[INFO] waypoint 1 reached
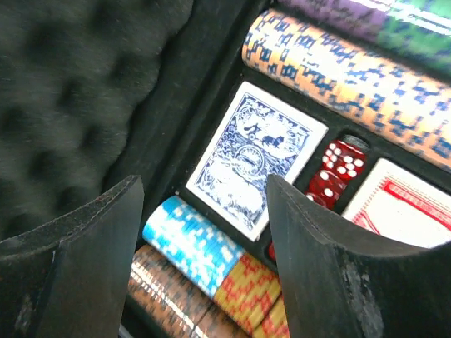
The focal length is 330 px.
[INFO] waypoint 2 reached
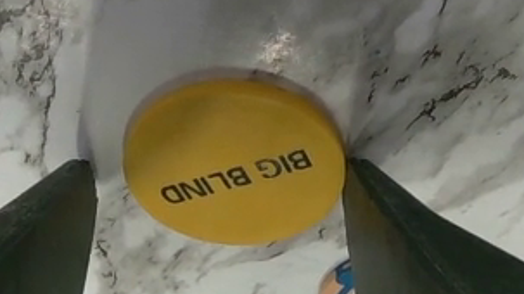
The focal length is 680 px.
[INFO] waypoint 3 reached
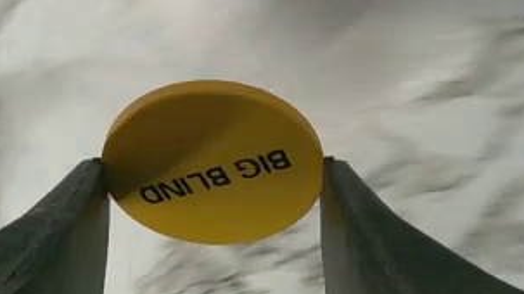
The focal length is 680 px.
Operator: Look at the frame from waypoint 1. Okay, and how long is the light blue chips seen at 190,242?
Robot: Best guess, 6.5 cm.
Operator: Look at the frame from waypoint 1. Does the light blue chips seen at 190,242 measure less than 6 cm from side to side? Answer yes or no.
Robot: Yes.
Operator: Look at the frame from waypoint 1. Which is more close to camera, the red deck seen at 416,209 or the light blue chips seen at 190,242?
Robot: That's the red deck.
